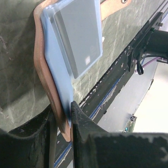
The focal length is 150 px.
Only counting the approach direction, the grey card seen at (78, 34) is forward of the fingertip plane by 2.3 inches.
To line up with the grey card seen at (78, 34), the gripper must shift right.
